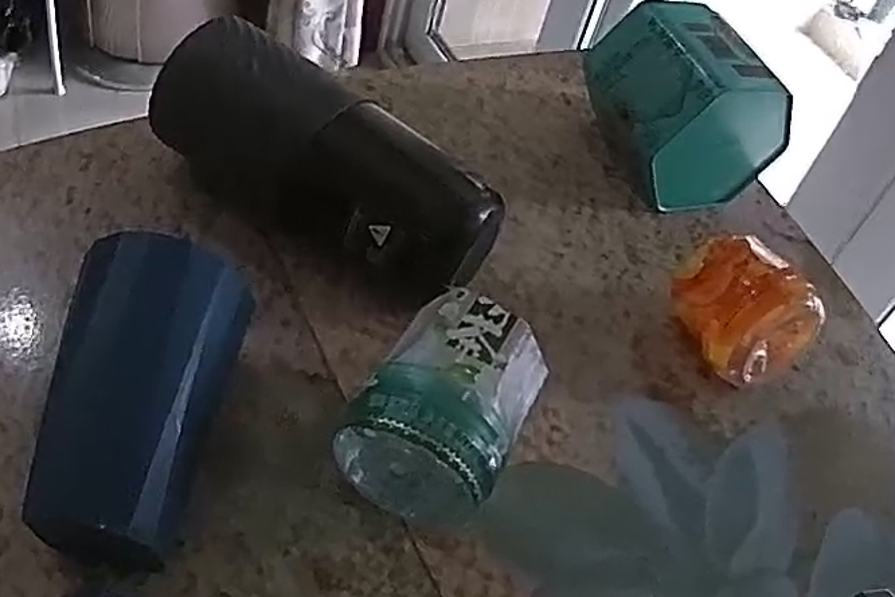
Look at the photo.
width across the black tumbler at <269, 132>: 72 mm
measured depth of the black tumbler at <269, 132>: 358 mm
